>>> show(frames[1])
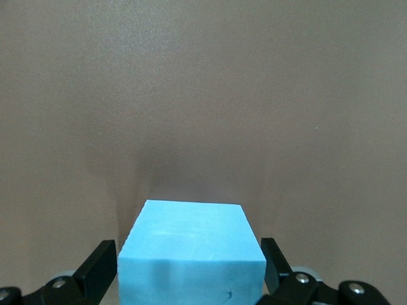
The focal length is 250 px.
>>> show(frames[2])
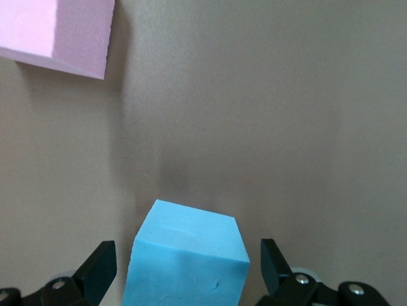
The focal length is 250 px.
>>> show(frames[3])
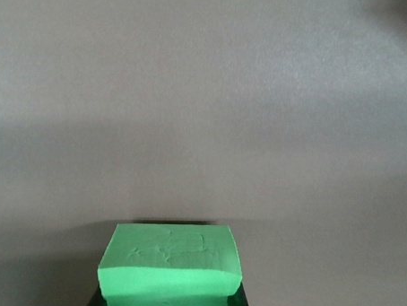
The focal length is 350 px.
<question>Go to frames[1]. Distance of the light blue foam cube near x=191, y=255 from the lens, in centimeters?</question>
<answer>10.2</answer>
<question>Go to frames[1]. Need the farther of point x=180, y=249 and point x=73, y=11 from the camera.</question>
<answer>point x=73, y=11</answer>
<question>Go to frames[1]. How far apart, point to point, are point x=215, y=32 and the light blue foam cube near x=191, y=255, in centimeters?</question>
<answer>11.8</answer>
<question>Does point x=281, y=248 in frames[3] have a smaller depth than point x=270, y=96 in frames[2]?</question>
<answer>no</answer>
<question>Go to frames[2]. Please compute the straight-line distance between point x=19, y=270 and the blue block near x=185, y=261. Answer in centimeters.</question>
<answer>15.4</answer>
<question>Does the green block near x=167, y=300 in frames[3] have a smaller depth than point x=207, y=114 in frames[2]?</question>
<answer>yes</answer>
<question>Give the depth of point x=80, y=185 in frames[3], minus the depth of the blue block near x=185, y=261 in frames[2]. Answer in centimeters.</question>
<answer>7.6</answer>
